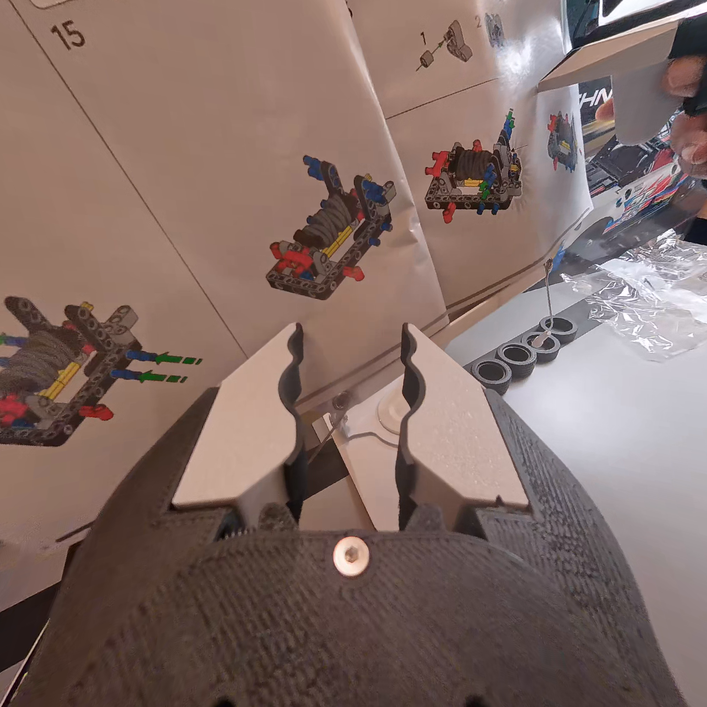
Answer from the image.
Distance of pixel (664, 163) from the lens?
1: 7.2 inches
2: 5.0 inches
3: 10.4 inches
4: 15.1 inches
Answer: 4
Checking: how far is pixel (236, 358) from my camera right now?
1: 2.7 inches
2: 0.6 inches
3: 5.5 inches
4: 1.3 inches
Answer: 3
nearer the camera? pixel (669, 525) or pixel (37, 224)
1: pixel (37, 224)
2: pixel (669, 525)
Answer: 1
What is the distance between the camera and pixel (541, 343)?
1: 44.3 inches
2: 8.5 inches
3: 14.7 inches
4: 25.5 inches
Answer: 3
Work out how far pixel (236, 358) is from pixel (664, 163).
1: 65.8 inches
2: 38.6 inches
3: 112.3 inches
4: 22.6 inches
Answer: 4
How far would I have to move to get from pixel (669, 525) to pixel (458, 179) in a straight line?
1: 5.4 inches
2: 55.1 inches
3: 25.5 inches
4: 11.8 inches
Answer: 4
Depth of pixel (478, 211) from the viewer?
1: 4.1 inches
2: 7.1 inches
Answer: 2
I'd like the distance from the camera to pixel (458, 179).
1: 2.1 inches
2: 12.1 inches
3: 6.8 inches
4: 3.8 inches
Answer: 3
